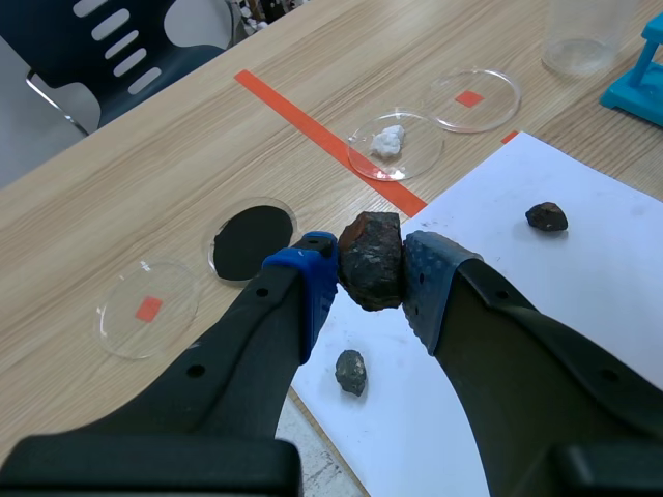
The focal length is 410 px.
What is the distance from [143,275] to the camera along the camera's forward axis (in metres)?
0.370

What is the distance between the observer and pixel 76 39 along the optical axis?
95.2cm

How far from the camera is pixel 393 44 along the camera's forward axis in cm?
48.6

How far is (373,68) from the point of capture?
1.533ft

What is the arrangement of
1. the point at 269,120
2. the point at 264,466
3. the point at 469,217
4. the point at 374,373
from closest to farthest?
the point at 264,466 → the point at 374,373 → the point at 469,217 → the point at 269,120

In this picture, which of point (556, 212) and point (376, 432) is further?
point (556, 212)

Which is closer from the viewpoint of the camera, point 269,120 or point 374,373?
point 374,373

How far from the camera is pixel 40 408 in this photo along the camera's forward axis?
1.041 ft

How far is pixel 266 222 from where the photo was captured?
0.370 m

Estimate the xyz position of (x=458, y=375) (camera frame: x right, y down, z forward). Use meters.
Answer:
(0.036, 0.035, 0.117)

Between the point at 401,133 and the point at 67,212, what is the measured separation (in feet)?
1.198

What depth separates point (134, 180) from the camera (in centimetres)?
44.5

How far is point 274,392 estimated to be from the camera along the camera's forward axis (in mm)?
104

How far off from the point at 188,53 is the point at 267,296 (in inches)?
49.86

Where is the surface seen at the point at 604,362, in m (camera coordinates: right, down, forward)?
(0.051, 0.020, 0.076)

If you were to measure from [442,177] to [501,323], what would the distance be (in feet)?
0.942

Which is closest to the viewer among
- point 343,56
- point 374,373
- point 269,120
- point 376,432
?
point 376,432

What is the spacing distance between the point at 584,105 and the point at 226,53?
0.442m

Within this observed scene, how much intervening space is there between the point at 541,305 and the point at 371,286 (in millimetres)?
190

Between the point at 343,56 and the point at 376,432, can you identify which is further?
the point at 343,56

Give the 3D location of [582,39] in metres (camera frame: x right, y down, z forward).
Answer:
(0.226, -0.198, 0.368)

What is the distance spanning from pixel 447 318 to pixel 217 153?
0.380 meters

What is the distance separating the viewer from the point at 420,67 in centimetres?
45.1
